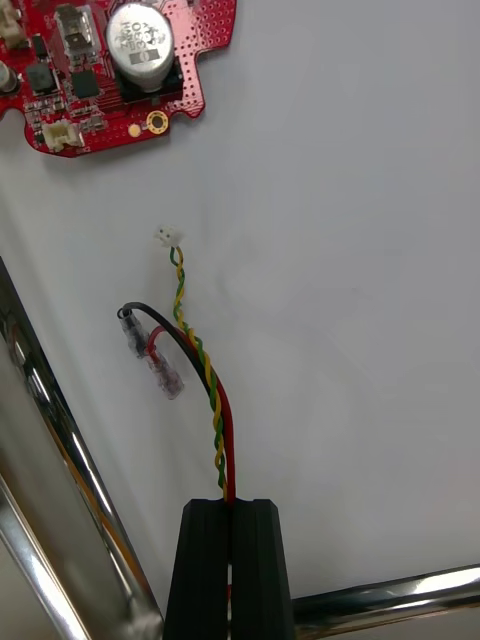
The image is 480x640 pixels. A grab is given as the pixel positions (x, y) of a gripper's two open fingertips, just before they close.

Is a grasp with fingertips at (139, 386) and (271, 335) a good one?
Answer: Yes

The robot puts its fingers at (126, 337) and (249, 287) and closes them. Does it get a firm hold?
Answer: No

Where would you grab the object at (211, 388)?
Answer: [[174, 389], [255, 355]]

